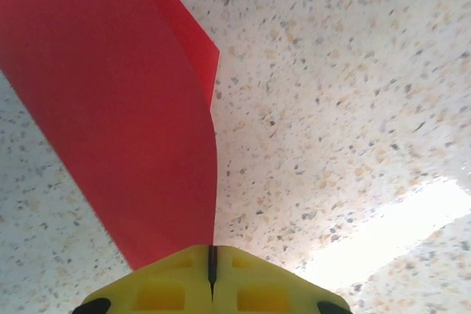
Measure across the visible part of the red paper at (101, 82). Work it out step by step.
Physical size ≈ 9.2 cm
Opposite edges: (38, 124), (194, 21)
Apparent size = √((194 − 38)² + (124 − 21)²) = 187 px
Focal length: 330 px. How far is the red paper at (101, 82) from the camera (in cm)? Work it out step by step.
Distance from the camera = focal length × physical size / apparent size = 330 × 9.2 / 187 = 16.2 cm
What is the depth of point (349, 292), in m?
0.14
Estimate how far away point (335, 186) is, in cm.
14.4
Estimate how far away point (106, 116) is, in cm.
15.6
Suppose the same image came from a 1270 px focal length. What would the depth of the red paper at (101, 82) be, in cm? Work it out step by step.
Distance from the camera = focal length × physical size / apparent size = 1270 × 9.2 / 187 = 62.5 cm
